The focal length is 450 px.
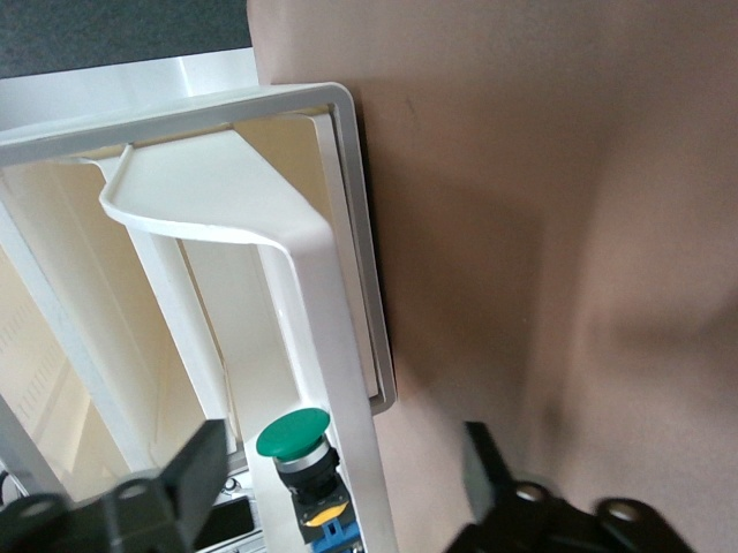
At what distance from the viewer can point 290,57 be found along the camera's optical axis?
455mm

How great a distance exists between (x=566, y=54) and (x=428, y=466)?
333 millimetres

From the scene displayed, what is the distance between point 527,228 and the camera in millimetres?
166

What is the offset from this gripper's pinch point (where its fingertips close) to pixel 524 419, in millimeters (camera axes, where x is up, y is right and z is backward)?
(-1, 80, -40)

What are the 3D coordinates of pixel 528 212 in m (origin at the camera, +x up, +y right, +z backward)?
(0.025, 0.057, -0.163)

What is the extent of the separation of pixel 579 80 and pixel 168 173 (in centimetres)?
16.4

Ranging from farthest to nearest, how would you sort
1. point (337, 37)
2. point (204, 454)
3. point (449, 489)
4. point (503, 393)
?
point (449, 489)
point (337, 37)
point (503, 393)
point (204, 454)

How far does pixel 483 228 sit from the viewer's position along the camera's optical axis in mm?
195

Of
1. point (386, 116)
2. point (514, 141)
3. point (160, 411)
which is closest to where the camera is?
point (514, 141)

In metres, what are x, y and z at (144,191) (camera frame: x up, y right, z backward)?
(0.034, -0.087, -0.170)

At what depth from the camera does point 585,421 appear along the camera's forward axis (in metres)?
0.163

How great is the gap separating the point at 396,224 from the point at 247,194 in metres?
0.151

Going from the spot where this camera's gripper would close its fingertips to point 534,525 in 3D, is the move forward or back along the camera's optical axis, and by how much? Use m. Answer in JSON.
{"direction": "back", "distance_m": 0.069}

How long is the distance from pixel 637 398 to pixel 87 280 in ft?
1.141

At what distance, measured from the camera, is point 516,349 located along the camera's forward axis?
0.641 ft

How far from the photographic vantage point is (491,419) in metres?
0.236

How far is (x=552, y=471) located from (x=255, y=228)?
0.529 ft

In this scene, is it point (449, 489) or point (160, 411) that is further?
point (160, 411)

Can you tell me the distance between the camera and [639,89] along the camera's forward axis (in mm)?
109

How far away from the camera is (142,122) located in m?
0.251

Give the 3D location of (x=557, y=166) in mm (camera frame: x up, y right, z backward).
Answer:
(37, 59, -143)

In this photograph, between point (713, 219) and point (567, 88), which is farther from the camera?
point (567, 88)

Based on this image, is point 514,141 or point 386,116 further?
point 386,116

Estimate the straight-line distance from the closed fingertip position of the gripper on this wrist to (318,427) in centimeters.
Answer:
5.9

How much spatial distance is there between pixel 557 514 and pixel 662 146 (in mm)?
92

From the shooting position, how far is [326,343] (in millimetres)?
145

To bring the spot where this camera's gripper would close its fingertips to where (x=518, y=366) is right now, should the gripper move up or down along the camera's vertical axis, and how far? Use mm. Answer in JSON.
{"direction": "up", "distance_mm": 24}
